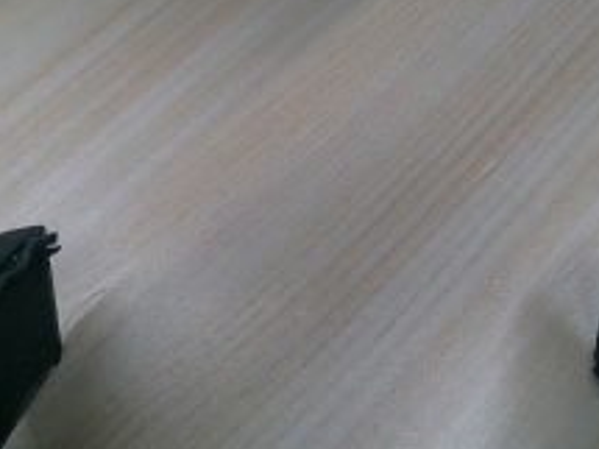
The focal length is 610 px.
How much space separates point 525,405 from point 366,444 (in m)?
0.026

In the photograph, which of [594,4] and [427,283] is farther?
[594,4]

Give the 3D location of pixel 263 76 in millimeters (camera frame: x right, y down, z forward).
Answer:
(-8, -31, 125)

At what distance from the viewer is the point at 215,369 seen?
97mm

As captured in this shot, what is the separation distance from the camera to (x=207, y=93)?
123 millimetres

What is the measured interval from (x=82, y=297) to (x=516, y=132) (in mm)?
88

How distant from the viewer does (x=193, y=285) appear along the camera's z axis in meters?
0.104

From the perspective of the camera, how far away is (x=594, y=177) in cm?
11.7

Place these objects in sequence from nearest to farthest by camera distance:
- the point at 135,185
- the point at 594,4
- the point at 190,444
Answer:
the point at 190,444 → the point at 135,185 → the point at 594,4

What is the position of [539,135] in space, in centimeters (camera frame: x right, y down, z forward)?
(4.7, -1.8, 12.1)

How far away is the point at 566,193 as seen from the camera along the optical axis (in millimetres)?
115

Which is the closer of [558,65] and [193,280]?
[193,280]

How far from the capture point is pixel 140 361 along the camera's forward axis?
9.7cm

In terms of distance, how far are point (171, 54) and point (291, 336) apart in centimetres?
6.6

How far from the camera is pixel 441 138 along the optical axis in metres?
0.120

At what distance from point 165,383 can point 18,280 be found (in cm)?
3.1

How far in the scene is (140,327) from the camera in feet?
0.328

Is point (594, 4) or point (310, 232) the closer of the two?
point (310, 232)

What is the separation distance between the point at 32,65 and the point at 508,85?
100mm

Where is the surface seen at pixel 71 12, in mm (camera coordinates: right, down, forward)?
(-51, -47, 131)

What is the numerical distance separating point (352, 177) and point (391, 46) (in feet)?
0.113

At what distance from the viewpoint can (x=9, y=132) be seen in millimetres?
117

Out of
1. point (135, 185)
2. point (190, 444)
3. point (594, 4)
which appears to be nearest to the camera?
point (190, 444)
